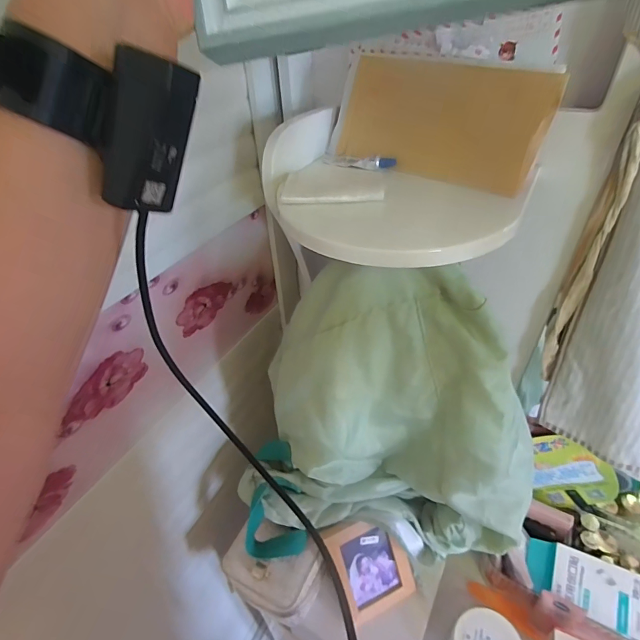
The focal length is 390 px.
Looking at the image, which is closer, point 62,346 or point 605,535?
point 62,346

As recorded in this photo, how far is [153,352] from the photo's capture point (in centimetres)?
47.1

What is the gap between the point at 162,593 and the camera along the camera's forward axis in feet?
2.187

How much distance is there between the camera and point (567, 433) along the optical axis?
21.90 inches

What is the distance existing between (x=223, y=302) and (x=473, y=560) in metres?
0.633

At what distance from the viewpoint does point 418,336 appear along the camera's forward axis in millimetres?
429

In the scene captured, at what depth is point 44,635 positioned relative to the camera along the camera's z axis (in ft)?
1.547

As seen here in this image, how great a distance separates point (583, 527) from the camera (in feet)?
2.214

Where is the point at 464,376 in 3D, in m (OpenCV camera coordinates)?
(0.153, 0.060, 0.418)

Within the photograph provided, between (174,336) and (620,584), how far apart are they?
755mm

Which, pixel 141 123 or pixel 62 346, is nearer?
pixel 141 123

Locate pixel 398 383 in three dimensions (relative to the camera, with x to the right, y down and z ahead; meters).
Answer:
(0.094, 0.076, 0.471)

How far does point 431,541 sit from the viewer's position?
59.1 centimetres

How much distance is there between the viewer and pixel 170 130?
0.180 meters

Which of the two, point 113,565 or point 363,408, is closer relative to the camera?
point 363,408

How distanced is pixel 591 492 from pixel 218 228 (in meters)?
0.731

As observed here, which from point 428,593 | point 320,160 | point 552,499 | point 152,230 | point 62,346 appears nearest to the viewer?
point 62,346

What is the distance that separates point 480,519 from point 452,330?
0.271 m

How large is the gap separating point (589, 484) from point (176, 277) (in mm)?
723

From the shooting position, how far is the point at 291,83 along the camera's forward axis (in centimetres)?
49.1

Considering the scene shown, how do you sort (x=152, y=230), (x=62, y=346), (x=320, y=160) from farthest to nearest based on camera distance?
(x=320, y=160) > (x=152, y=230) > (x=62, y=346)

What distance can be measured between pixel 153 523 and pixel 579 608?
633 millimetres

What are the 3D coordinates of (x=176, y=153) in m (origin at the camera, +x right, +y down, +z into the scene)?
(-0.069, -0.080, 0.189)
